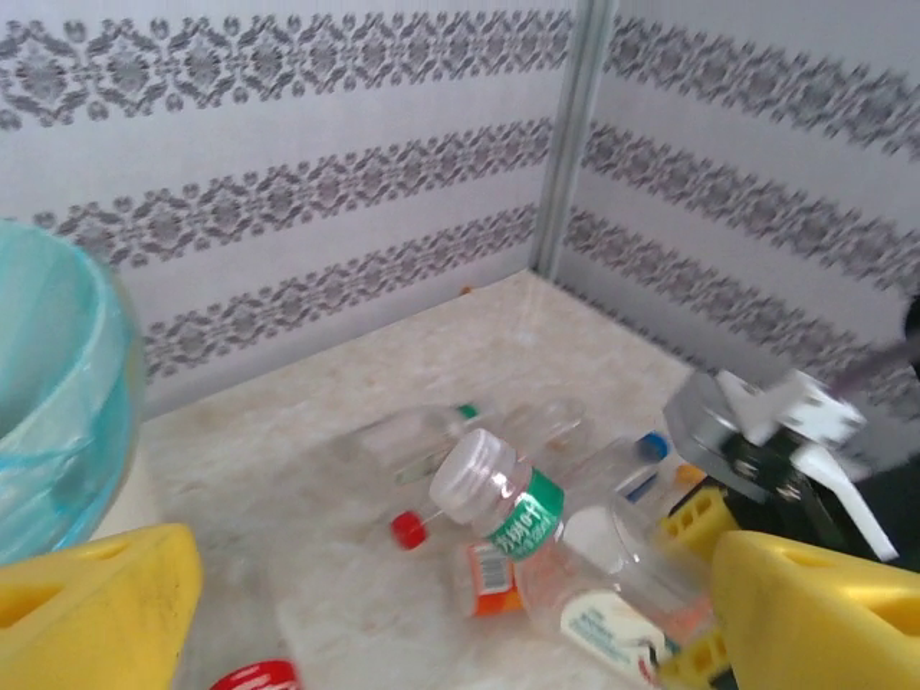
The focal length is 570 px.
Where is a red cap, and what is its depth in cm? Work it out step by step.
Pixel: (407, 528)
Opposite edges: (398, 516), (418, 545)
Size in pixels = sqrt((418 - 398)^2 + (545 - 516)^2) = 35 px
Physical size ≈ 2.9 cm
Distance from the camera = focal length * physical size / size in pixels = 570 * 2.9 / 35 = 47.2 cm
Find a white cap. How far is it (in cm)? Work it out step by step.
Pixel: (465, 489)
Opposite edges: (448, 514), (498, 439)
Size in pixels = sqrt((498 - 448)^2 + (514 - 439)^2) = 90 px
Physical size ≈ 3.9 cm
Distance from the camera = focal length * physical size / size in pixels = 570 * 3.9 / 90 = 24.7 cm
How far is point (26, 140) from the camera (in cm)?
42.2
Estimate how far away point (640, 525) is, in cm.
24.8
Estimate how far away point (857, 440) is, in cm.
70.1
